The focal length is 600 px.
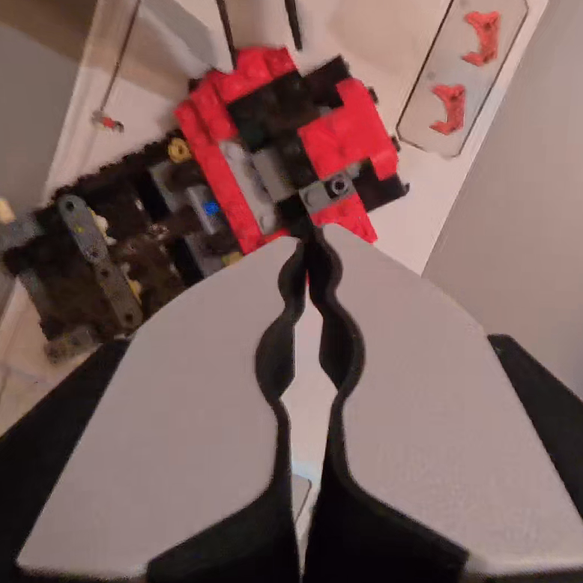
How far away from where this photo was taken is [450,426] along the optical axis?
7.9 centimetres

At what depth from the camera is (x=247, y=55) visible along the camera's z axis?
17.5cm

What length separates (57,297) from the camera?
0.672ft

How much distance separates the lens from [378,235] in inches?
8.10

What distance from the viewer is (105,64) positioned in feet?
0.66

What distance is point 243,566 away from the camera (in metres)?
0.07
